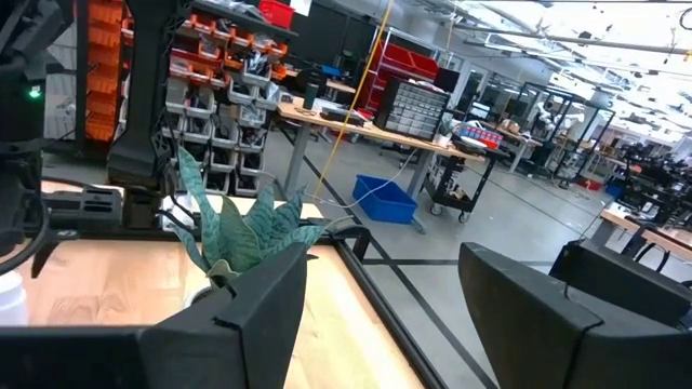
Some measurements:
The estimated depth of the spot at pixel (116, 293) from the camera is 449 mm.
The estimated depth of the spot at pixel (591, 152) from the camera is 5195 mm.
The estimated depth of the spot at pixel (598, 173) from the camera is 5210 mm.
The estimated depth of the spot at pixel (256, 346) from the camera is 65 mm.
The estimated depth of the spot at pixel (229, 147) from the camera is 2085 mm.
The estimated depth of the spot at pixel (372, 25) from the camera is 4443 mm.
